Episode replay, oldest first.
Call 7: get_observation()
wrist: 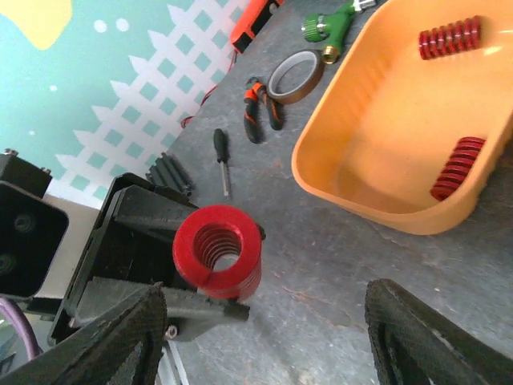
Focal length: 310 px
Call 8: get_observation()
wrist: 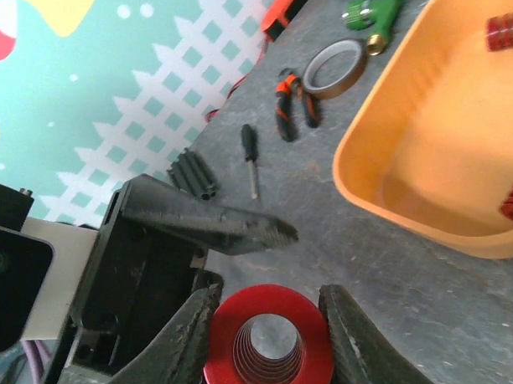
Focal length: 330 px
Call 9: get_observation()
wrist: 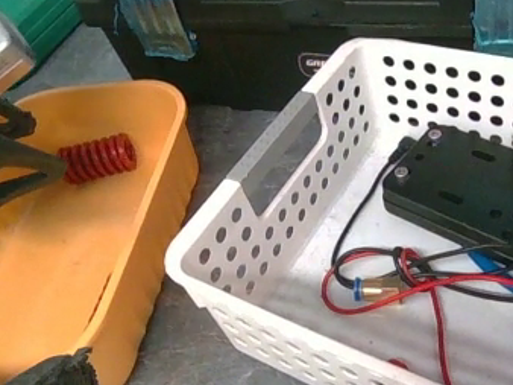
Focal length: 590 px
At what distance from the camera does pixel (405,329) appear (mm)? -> 321 millimetres.
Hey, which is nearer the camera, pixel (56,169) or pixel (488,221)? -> Pixel (488,221).
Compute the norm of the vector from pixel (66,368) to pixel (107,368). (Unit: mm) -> 242 millimetres.
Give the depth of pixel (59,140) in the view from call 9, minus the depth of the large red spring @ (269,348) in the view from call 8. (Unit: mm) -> 156 millimetres.
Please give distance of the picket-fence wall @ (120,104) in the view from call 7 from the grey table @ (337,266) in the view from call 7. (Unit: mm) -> 522 millimetres.
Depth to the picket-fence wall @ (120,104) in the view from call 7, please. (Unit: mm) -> 610 millimetres.
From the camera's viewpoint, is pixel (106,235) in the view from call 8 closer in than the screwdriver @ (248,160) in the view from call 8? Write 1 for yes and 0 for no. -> 1
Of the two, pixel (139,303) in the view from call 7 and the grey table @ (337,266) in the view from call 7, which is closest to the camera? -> Pixel (139,303) in the view from call 7.
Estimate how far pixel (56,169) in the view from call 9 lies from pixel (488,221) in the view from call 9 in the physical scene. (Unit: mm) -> 274 millimetres.
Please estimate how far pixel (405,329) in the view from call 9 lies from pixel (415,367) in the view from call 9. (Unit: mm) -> 23 millimetres.
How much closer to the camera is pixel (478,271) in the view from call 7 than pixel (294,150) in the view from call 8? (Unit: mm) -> 199 millimetres.
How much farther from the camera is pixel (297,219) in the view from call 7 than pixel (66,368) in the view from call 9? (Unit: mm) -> 262 millimetres.
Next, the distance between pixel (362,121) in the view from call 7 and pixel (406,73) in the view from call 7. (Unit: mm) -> 71 millimetres.
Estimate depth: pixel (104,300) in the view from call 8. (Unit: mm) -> 141 millimetres.
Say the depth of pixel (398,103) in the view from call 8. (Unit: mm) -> 312 millimetres.
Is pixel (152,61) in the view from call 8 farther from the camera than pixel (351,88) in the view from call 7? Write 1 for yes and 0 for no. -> 1
